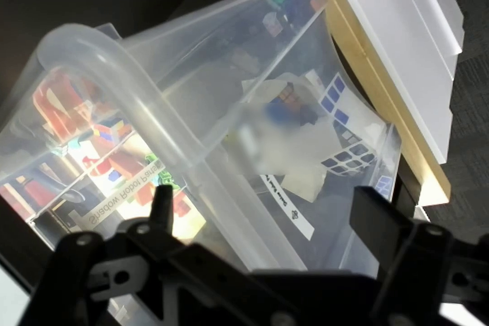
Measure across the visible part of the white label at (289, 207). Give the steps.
Real size ≈ 5.6 cm
Endpoints: (264, 175), (311, 236)
Size in pixels = √((311 − 264)² + (236 − 175)²) = 77 px
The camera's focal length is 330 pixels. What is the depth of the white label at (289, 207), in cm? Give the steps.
Depth = focal length × real size ÷ size in pixels = 330 × 5.6 ÷ 77 = 24.0 cm
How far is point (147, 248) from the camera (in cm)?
10.4
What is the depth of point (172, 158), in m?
0.144
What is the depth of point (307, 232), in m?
0.231
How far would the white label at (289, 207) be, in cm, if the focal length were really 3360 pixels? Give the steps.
Depth = focal length × real size ÷ size in pixels = 3360 × 5.6 ÷ 77 = 244.4 cm
